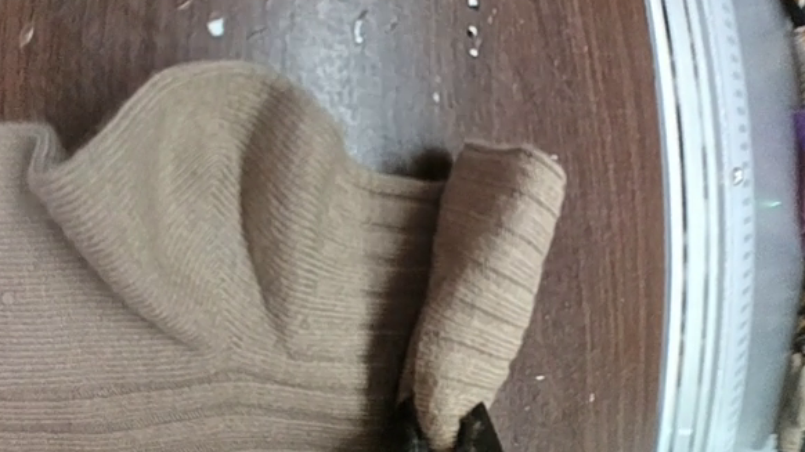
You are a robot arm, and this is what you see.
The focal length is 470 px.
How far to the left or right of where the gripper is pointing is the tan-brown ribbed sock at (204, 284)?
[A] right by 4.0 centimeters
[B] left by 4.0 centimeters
[B] left by 4.0 centimeters
